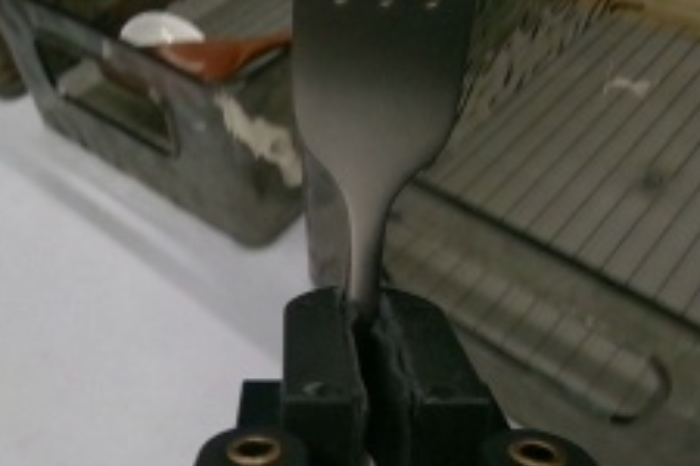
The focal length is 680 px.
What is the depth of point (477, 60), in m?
0.27
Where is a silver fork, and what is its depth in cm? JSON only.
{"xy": [378, 48], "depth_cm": 9.1}
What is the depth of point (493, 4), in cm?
25.9
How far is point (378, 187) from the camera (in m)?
0.10
